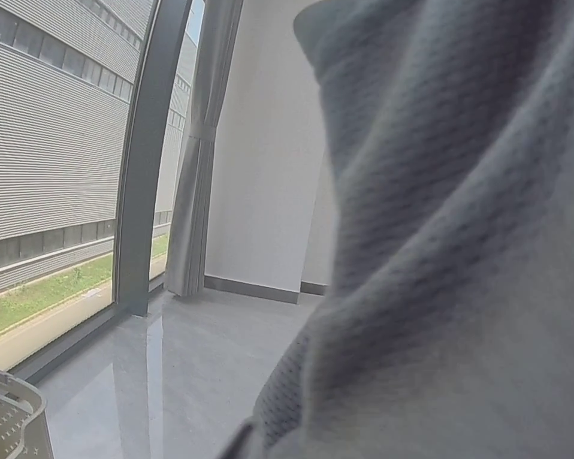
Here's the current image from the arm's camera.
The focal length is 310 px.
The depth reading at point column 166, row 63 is 137 centimetres.
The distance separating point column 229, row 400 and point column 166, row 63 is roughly 152 centimetres.
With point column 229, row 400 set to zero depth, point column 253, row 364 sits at 26 centimetres.
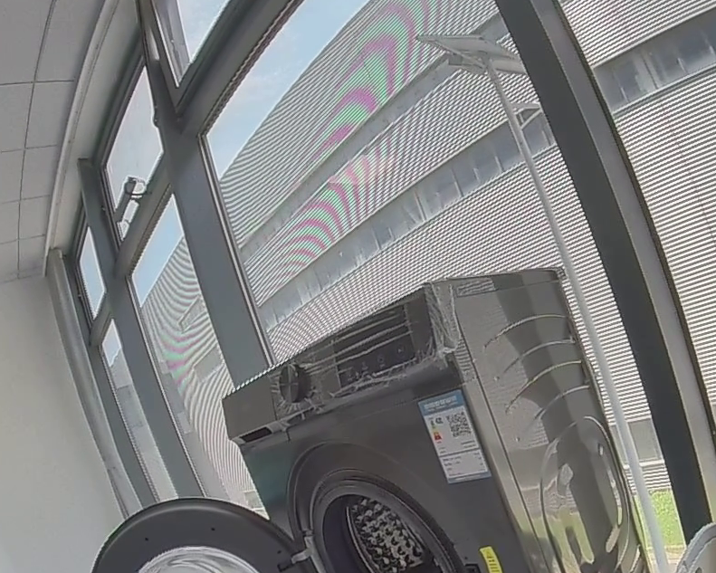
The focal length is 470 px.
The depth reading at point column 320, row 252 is 160 centimetres.
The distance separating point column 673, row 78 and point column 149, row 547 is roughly 131 centimetres.
